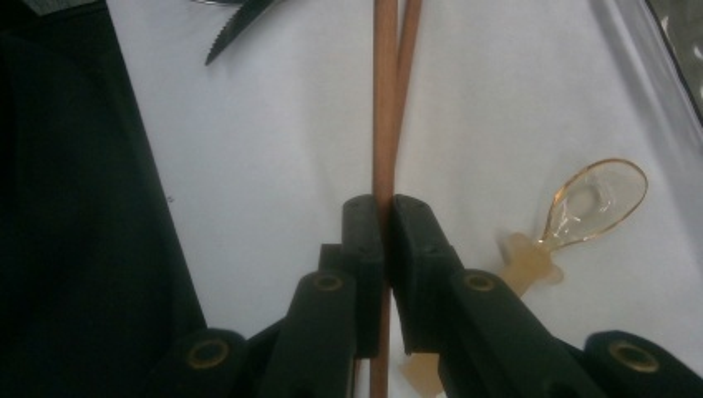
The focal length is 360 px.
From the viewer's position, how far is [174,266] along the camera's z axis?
0.200 metres

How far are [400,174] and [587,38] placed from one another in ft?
0.361

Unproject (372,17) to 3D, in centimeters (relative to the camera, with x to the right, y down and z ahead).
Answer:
(1.0, -8.7, 17.2)

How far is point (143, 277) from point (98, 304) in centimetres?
2.6

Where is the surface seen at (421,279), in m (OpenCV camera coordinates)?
(0.014, 0.016, 0.070)

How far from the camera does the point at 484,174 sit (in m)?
0.165

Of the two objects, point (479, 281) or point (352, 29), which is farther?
point (352, 29)

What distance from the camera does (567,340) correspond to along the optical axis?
0.158m

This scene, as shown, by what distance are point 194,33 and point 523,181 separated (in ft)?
0.561

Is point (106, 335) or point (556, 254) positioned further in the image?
point (106, 335)

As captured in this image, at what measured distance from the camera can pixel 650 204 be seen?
0.532 feet

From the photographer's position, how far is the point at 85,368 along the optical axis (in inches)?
7.40

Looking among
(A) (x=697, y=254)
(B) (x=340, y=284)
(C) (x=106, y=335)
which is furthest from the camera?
(C) (x=106, y=335)

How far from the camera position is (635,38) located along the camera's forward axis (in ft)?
0.551

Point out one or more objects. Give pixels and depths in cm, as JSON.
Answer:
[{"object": "translucent amber plastic spoon", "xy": [582, 206], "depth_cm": 16.3}]

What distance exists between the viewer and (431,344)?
7.3 centimetres

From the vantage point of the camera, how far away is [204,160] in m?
0.169

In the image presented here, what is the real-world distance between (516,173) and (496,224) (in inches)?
1.00
